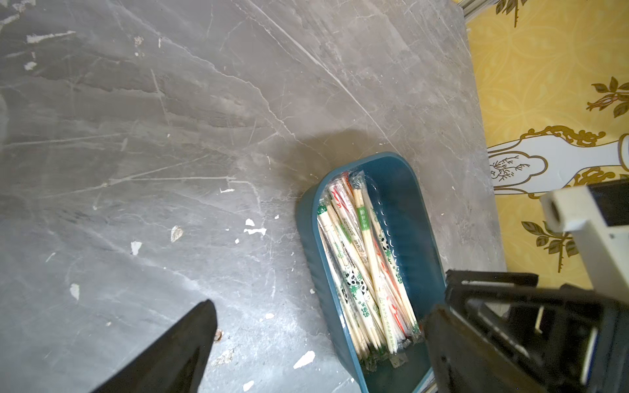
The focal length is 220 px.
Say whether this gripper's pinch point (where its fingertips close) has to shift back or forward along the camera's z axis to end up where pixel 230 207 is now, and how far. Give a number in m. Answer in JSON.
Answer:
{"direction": "forward", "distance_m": 0.127}

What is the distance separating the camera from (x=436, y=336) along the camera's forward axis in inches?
3.40

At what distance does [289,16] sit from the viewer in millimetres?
287

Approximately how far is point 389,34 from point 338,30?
122 millimetres

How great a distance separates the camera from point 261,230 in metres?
0.236

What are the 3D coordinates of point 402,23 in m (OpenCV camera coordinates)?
(0.165, -0.299, 0.416)

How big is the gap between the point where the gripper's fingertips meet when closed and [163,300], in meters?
0.163

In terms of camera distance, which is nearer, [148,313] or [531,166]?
[148,313]

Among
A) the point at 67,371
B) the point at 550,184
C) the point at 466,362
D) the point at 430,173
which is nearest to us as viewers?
the point at 466,362

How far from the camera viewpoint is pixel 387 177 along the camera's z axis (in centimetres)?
29.3

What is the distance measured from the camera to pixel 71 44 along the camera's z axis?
6.92 inches

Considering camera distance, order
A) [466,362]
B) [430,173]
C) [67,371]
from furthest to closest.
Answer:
1. [430,173]
2. [67,371]
3. [466,362]

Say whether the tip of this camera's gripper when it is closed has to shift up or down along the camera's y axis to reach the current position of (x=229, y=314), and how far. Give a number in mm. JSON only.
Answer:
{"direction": "down", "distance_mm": 60}

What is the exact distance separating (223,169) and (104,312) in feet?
0.460

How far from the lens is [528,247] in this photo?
0.536m

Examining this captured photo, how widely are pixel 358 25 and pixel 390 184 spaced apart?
9.82 inches

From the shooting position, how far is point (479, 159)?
20.07 inches

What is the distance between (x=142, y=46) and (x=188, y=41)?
41mm

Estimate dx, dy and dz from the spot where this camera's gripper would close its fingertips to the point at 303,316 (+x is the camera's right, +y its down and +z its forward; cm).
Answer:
(-1.4, 8.3, 15.4)

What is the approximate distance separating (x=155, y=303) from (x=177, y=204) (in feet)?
0.259

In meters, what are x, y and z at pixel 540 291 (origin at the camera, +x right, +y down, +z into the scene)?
(0.161, 0.067, 0.156)

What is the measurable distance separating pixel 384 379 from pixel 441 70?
1.737 feet

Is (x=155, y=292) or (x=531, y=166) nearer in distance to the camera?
(x=155, y=292)

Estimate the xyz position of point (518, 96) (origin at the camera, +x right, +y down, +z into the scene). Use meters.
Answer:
(0.495, -0.215, 0.532)

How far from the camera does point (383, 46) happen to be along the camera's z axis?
0.379 meters

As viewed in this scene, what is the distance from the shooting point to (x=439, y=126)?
441mm

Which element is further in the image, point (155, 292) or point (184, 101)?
point (184, 101)
